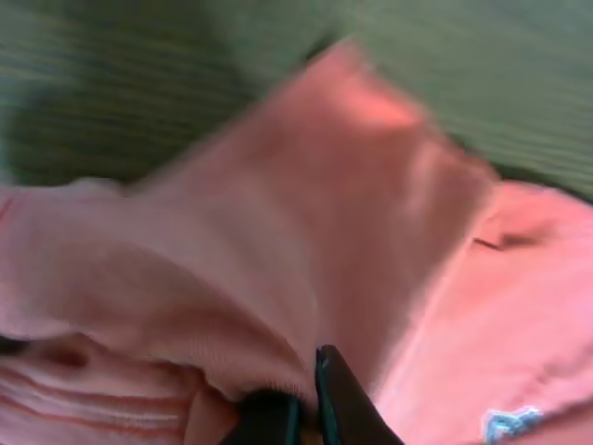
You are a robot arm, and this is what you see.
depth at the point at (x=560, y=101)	24.4 centimeters.
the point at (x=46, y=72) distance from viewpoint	15.1 centimeters.
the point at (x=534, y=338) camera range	26.9 centimeters.
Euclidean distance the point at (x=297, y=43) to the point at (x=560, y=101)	17.6 centimeters.
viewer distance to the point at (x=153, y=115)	16.7 centimeters.
